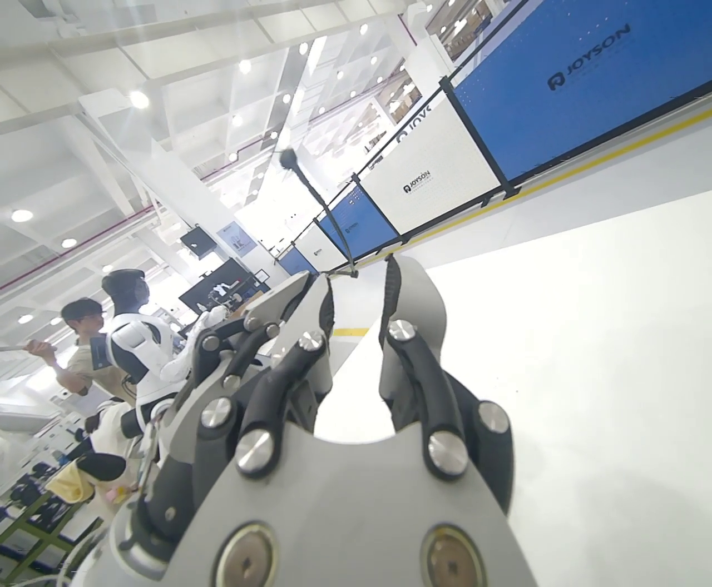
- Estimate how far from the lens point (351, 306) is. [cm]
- 278.5 cm
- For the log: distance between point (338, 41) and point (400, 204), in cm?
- 445.8 cm
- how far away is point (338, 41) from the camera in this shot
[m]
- 4.878 m
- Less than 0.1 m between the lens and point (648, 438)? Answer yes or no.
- no
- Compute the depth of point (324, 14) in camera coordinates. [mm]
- 4235 mm
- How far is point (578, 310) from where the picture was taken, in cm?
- 30.0 cm
